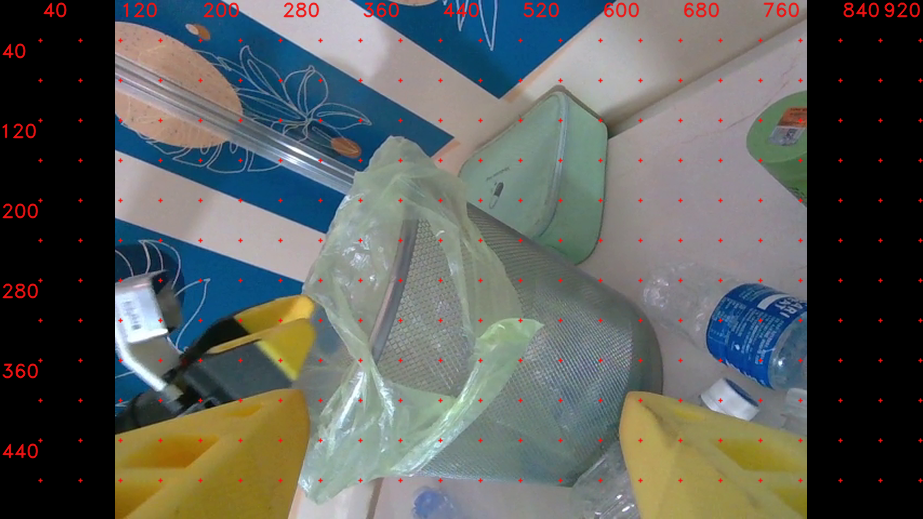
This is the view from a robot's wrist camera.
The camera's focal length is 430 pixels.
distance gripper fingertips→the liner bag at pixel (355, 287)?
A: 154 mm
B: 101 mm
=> A: 154 mm
